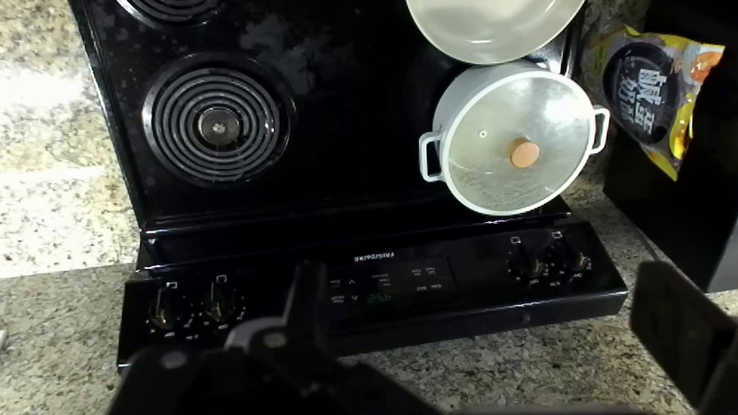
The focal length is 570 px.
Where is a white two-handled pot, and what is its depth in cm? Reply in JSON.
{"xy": [519, 126], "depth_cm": 86.3}
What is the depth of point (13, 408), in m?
0.79
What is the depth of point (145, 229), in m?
0.93
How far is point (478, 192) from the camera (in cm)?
87.2
